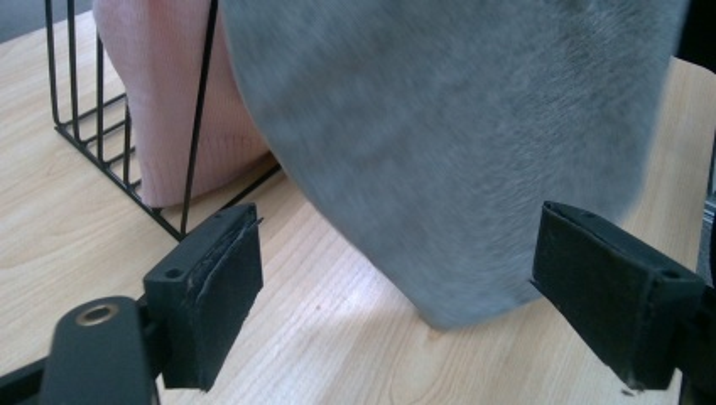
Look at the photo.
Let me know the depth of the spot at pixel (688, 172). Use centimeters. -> Looks like 30.2 cm.
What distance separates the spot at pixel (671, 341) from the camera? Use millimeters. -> Depth: 60 mm.
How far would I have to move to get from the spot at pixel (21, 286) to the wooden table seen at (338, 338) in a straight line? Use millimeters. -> I get 188 mm.
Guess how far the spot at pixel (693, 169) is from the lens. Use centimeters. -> That's 30.5 cm.
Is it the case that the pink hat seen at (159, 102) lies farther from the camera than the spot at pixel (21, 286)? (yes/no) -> No
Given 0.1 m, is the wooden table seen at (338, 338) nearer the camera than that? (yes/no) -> No
